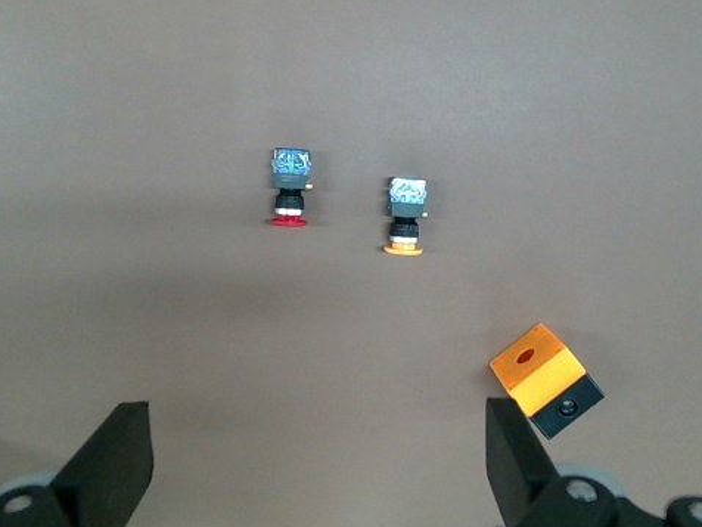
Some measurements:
Suppose a check flags an error unless the red-capped button at <288, 188> sits left of the gripper from the camera's view. Would the check pass?
yes
If the red-capped button at <288, 188> slides left in the image, does the sideways gap between it and the orange block at <543, 378> get smaller?
no
From the camera's view, can you rule out the orange block at <543, 378> being to the left of the yellow-capped button at <406, 213>?
yes
Trimming the picture strip by strip from its bottom, does the orange block at <543, 378> survive longer than the yellow-capped button at <406, 213>?
no
